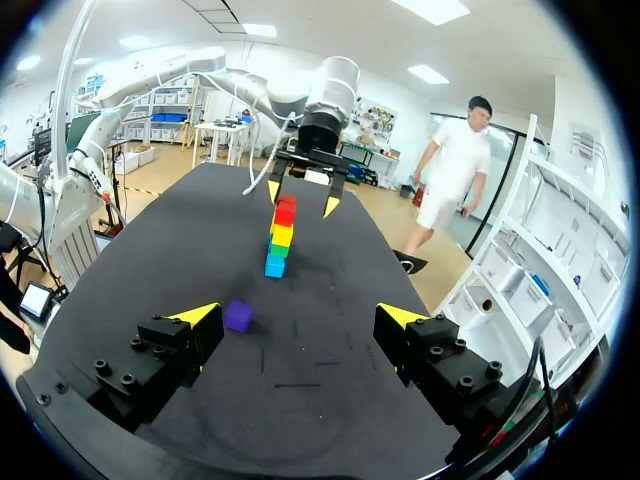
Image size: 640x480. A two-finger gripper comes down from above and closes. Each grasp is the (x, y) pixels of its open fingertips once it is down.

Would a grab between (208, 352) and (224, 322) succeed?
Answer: No

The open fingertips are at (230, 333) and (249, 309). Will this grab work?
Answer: Yes

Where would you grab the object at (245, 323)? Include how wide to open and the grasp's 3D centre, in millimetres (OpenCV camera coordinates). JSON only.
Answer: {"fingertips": [[222, 313], [257, 327]], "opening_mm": 53, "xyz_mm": [-92, 119, 263]}

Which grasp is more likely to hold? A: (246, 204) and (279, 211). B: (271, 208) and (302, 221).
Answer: B

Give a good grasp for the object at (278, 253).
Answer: [[268, 218], [297, 224]]

